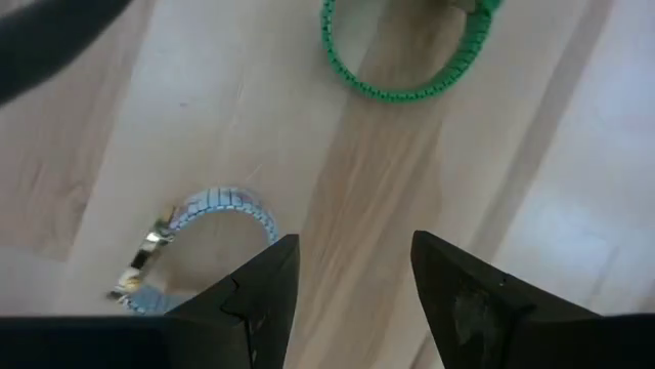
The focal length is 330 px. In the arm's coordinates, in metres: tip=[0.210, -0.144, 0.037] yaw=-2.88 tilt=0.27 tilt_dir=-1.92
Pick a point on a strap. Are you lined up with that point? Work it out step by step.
Strap: pixel (478, 19)
Going straight down, the gripper lands at: (333, 212)
Offset right in the picture ≈ 0.063 m
Offset up in the picture ≈ 0.087 m
Picture right, in the arm's axes = (cos(yaw), sin(yaw)) = (cos(-2.88), sin(-2.88)) = (-0.966, -0.259)
Picture up, in the arm's axes = (-sin(yaw), cos(yaw)) = (0.259, -0.966)
Move = offset right * picture right + offset up * picture up = 0.063 * (-0.966, -0.259) + 0.087 * (0.259, -0.966) = (-0.038, -0.100) m
Target = tip + move = (0.210, -0.144) + (-0.038, -0.100) = (0.172, -0.244) m
Length of the move = sqrt((-0.038)^2 + (-0.100)^2) = 0.107 m
Lined up (within 0.02 m)? 0.107 >= 0.02, so no
